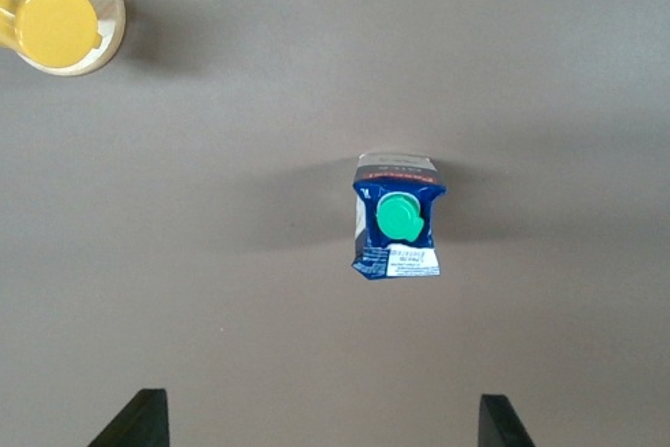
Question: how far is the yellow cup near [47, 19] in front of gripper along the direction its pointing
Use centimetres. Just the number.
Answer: 26.0

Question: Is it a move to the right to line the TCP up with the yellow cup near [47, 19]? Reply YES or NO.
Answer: NO

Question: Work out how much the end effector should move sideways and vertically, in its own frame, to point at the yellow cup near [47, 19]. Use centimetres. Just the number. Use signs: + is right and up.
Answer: (-23.1, 19.8)

